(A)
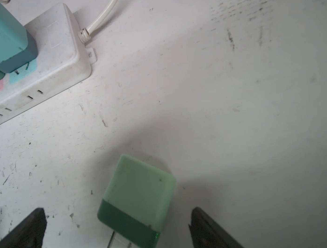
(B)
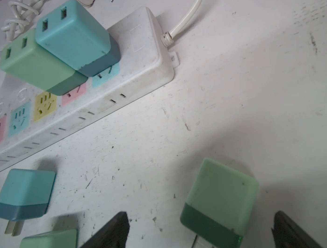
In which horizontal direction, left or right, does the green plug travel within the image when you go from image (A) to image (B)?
Right.

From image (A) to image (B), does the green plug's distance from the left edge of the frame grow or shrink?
Grow.

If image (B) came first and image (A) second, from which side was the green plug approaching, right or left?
Right.

